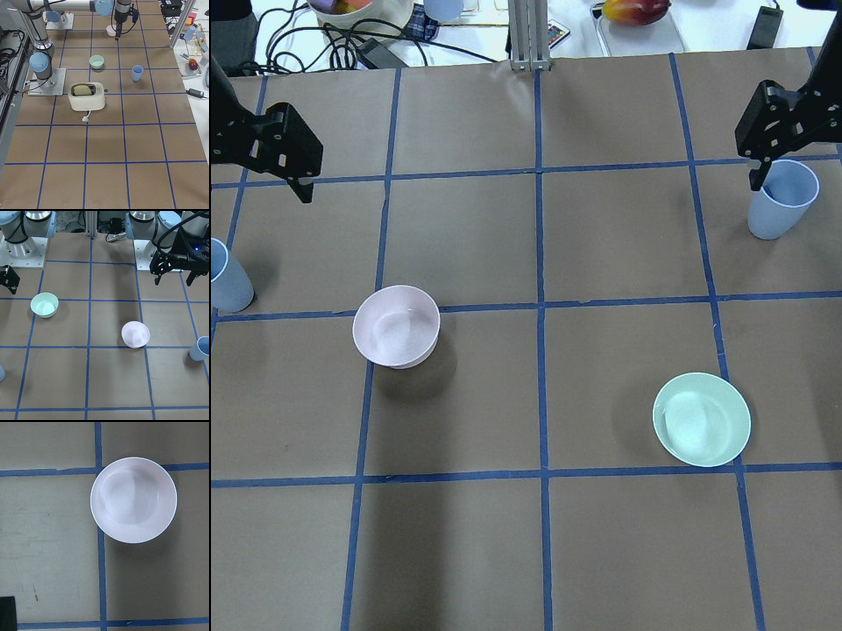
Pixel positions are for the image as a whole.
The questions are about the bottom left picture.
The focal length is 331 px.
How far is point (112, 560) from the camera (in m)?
0.504
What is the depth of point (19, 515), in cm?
50.1
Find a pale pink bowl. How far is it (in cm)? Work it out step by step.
Location: (133, 499)
Edges: (90, 500), (177, 500)
Apparent size = 177 - 90 = 87 px
Physical size ≈ 12.1 cm
Distance = focal length * physical size / apparent size = 331 * 12.1 / 87 = 46.0 cm
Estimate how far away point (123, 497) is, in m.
0.495
